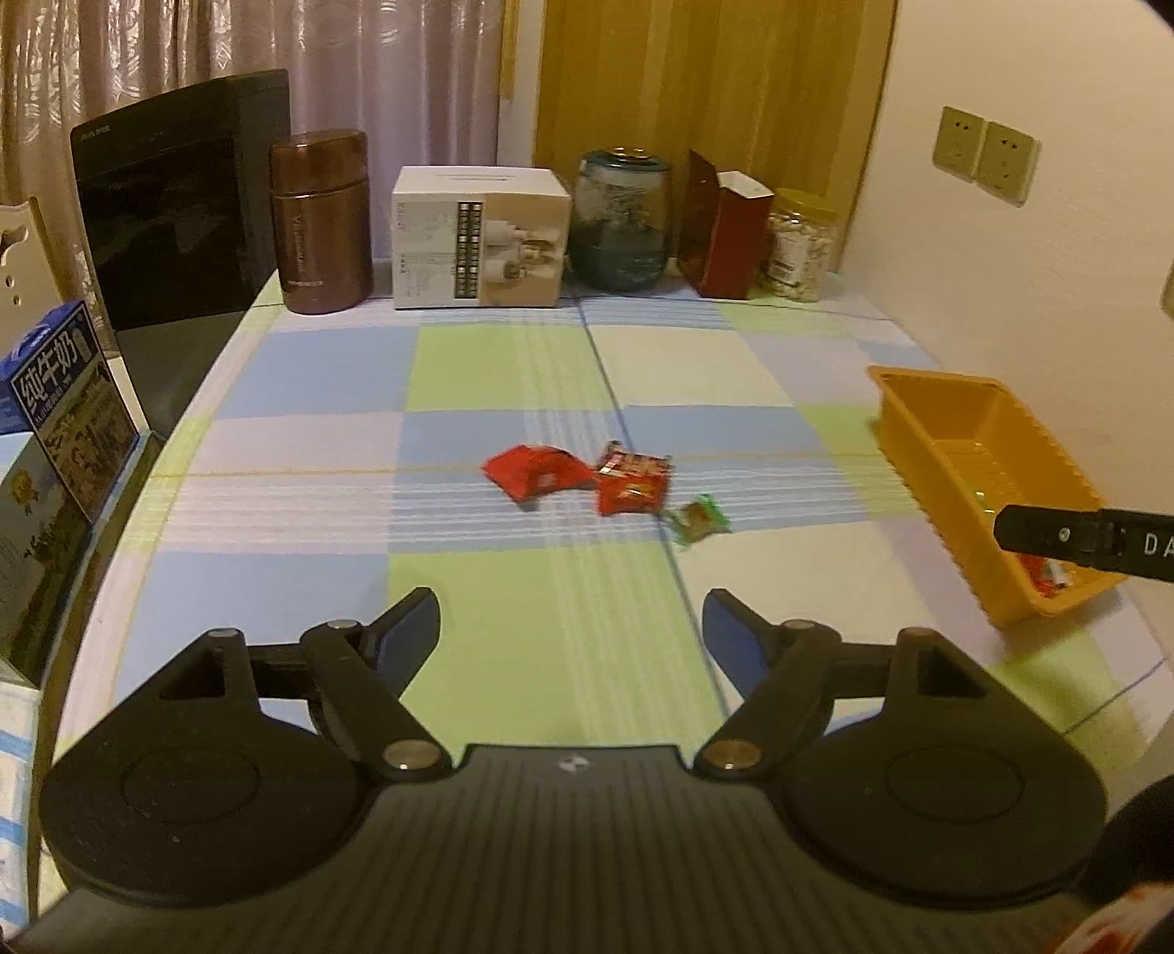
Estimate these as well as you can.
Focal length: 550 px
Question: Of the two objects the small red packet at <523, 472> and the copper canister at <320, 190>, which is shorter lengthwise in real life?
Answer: the small red packet

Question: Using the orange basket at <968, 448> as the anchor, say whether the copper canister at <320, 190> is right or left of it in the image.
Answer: left

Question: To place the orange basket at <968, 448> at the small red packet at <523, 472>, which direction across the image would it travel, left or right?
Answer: left

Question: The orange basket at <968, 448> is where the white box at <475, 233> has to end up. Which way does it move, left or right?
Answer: right

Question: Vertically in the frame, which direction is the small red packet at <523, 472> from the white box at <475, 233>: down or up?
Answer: down

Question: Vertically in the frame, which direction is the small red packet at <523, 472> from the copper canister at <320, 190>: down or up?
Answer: down

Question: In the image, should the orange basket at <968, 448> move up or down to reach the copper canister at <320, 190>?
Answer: up

